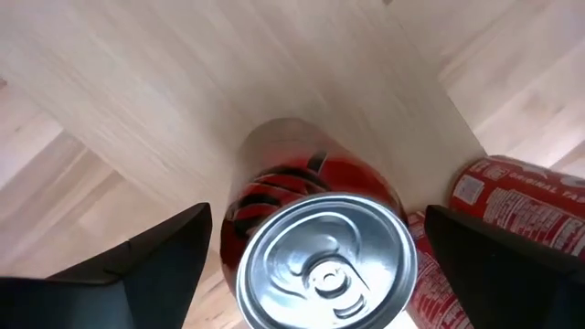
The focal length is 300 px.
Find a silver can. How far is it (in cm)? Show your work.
Pixel: (327, 268)
Opposite edges: (241, 260), (416, 260)
Span in pixels = 416 − 241 = 175 px
Physical span ≈ 5.3 cm
Distance = focal length × physical span / span in pixels = 300 × 5.3 / 175 = 9.1 cm
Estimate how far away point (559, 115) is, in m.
0.278
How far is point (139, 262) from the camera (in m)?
0.064
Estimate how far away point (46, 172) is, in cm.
22.3
